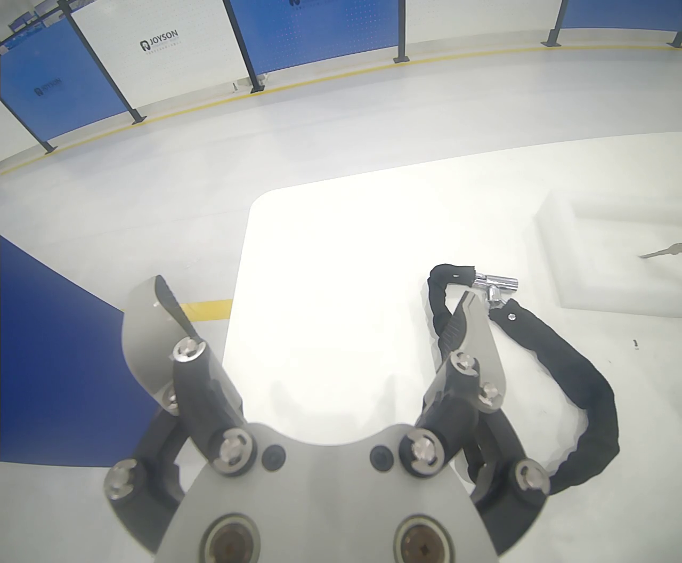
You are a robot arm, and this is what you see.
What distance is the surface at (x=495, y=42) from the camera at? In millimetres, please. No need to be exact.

It's 2246 mm away.

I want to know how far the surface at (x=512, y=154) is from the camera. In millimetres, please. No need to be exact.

Looks like 447 mm.

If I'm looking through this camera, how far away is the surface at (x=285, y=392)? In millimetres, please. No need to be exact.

Around 289 mm.

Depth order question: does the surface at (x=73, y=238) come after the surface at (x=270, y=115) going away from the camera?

no

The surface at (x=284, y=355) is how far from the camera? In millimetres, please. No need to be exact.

315 mm from the camera.

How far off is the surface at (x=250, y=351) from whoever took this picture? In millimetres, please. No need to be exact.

It's 326 mm away.

